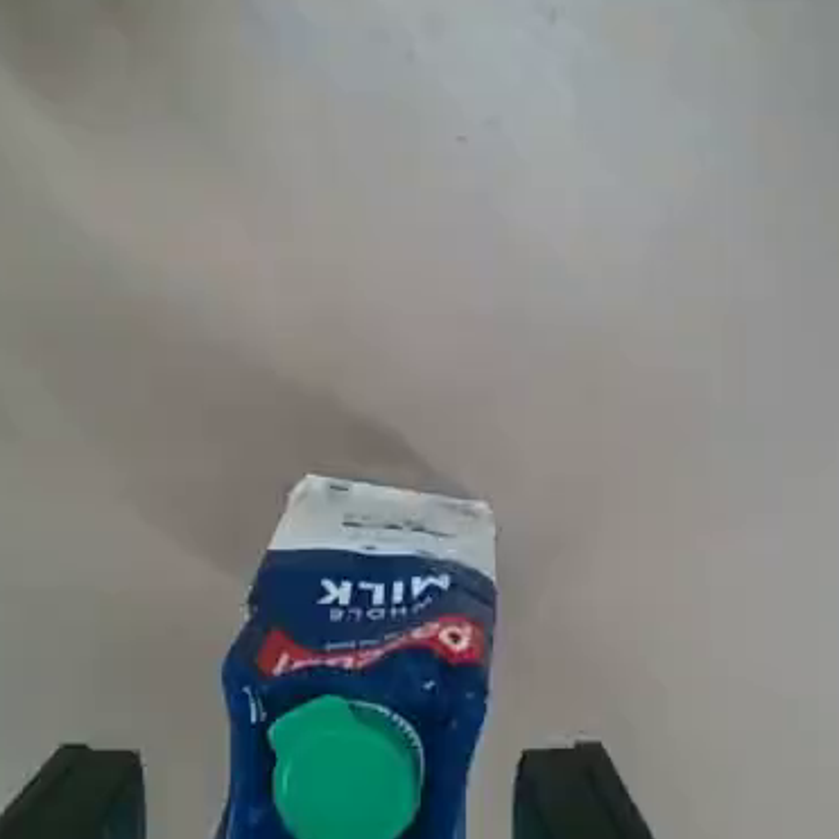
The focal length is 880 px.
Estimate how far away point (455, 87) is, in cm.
32.1
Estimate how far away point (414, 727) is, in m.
0.190
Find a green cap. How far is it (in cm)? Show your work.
Position in the image: (351, 758)
Endpoints: (274, 777), (421, 777)
Apparent size = 421 - 274 = 147 px
Physical size ≈ 3.1 cm
Depth = focal length · physical size / apparent size = 880 · 3.1 / 147 = 18.6 cm
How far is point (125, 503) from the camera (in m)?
0.375
